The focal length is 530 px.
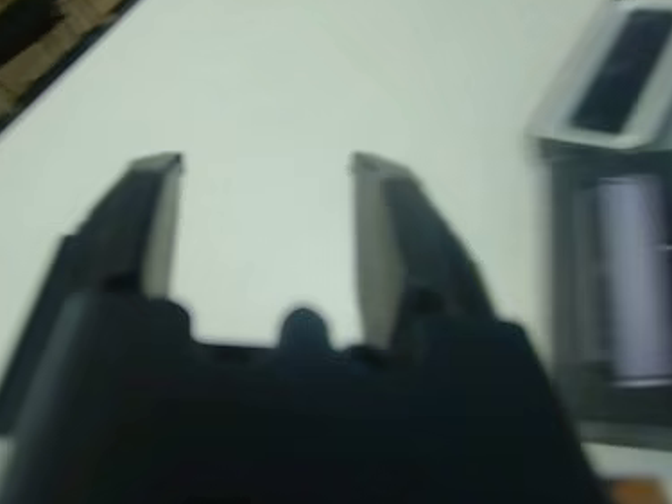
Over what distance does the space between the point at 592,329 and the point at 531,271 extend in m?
0.048

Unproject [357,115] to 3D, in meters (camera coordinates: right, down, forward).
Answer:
(0.014, -0.089, 0.345)

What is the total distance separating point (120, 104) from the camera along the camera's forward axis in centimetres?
48.0

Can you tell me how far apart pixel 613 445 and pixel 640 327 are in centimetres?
4.1

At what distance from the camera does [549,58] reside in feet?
1.018

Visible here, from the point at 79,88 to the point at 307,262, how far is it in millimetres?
408

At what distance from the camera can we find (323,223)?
30.3 centimetres

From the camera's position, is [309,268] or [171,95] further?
[171,95]

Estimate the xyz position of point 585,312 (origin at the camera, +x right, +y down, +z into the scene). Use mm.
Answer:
(88, 21, 206)

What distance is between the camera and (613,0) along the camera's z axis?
291 mm

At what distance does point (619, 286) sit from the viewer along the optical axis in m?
0.208

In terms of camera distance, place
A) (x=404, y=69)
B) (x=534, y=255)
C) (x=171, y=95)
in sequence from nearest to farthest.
(x=534, y=255) < (x=404, y=69) < (x=171, y=95)

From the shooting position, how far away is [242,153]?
0.367 meters

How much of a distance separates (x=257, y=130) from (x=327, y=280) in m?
0.151

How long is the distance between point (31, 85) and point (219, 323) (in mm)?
2232

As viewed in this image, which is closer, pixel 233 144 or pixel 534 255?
pixel 534 255

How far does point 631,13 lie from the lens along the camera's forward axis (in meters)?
0.282

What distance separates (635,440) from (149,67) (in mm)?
490

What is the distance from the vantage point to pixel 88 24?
2.168 m

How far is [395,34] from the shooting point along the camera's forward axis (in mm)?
378

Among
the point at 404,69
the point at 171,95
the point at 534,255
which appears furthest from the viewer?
the point at 171,95

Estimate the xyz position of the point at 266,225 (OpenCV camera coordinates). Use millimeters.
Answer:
(-42, -16, 319)

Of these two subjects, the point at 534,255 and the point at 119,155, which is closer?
the point at 534,255
